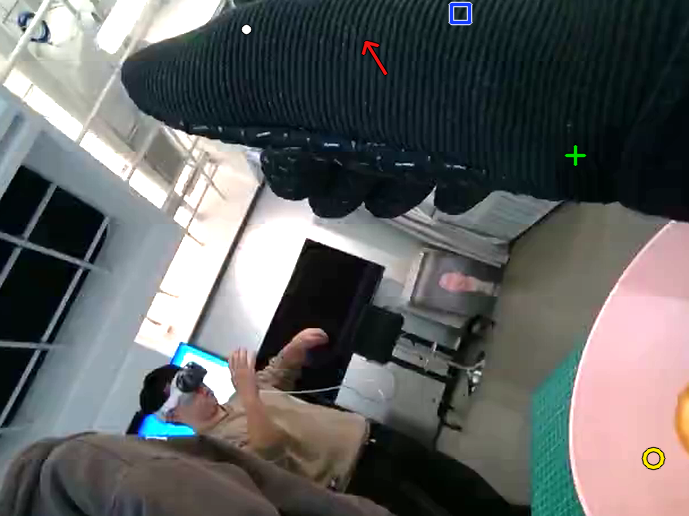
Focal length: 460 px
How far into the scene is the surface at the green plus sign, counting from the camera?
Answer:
6.5 cm or so.
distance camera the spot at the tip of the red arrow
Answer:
About 7.3 cm.
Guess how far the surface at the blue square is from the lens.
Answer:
Estimated at 6.9 cm.
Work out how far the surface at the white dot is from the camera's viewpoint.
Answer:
It's about 8.1 cm away.
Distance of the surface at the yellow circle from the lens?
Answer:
About 24.8 cm from the camera.
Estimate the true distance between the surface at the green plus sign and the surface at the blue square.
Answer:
2.8 cm
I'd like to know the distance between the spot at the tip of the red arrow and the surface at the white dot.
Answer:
2.3 cm
